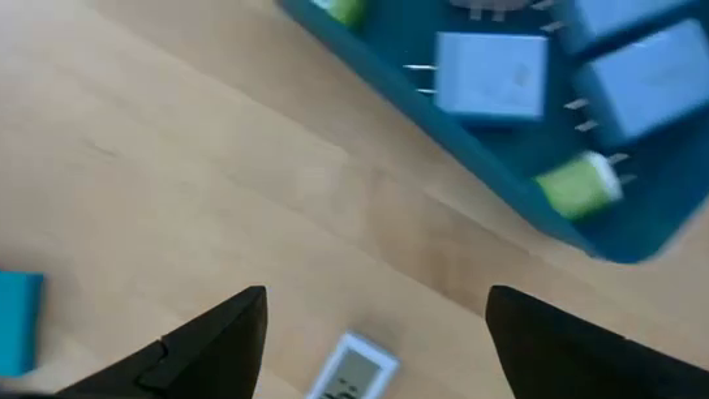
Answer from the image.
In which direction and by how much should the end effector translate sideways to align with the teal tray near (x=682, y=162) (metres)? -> For the fingers to line up with the teal tray near (x=682, y=162), the hand should shift 0.171m right.
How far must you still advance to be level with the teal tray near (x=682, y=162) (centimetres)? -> Ignoring sideways offset, the teal tray near (x=682, y=162) is ahead of the fingertips along the gripper's pointing direction by 12.8cm.
